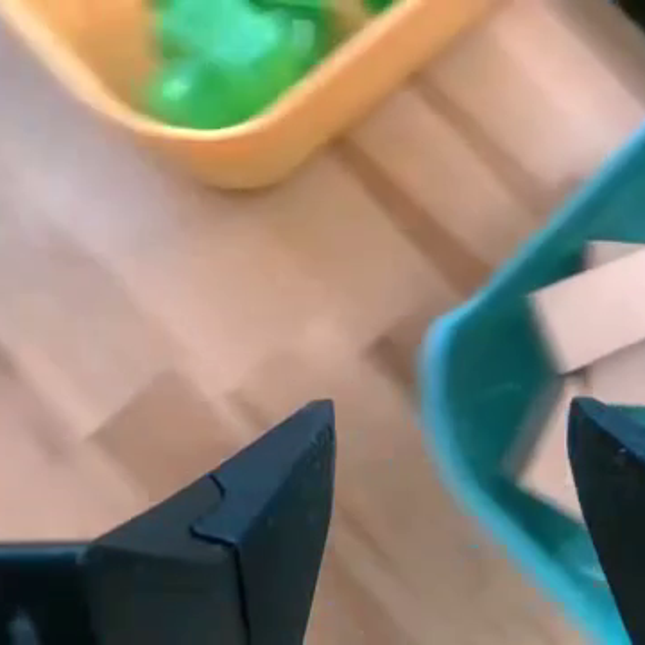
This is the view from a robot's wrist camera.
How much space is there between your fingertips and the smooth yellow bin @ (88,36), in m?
About 0.211 m.
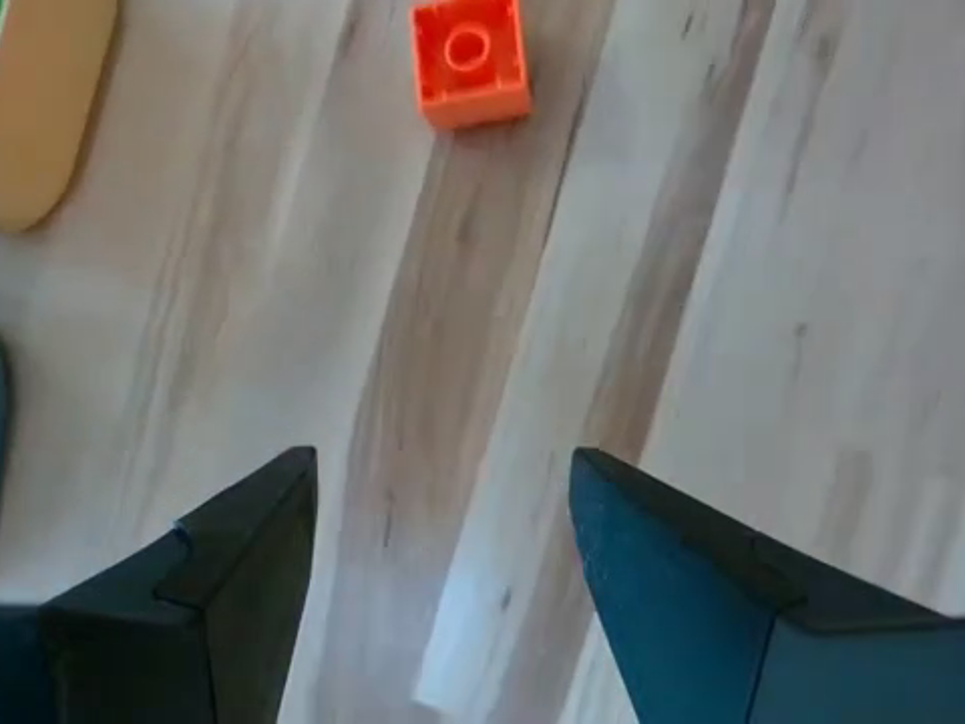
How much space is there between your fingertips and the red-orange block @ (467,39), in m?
About 0.144 m.
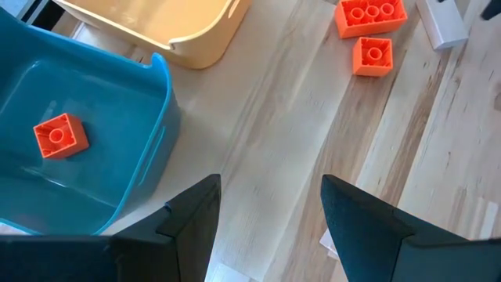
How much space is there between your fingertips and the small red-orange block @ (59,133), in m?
About 0.232 m.
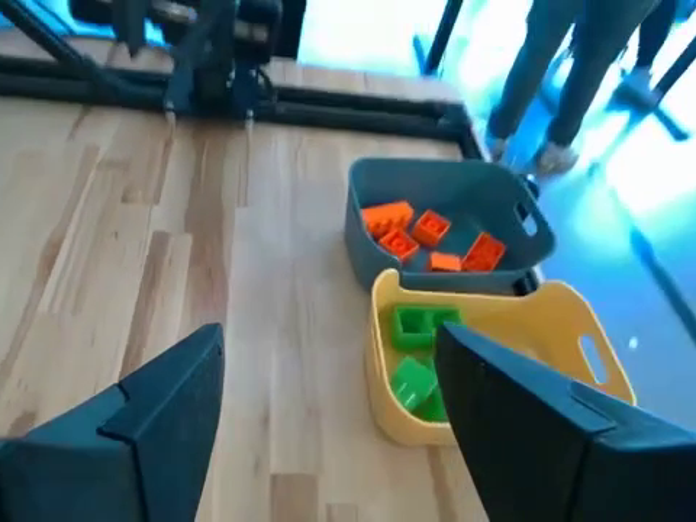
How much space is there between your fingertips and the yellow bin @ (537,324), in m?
About 0.421 m.
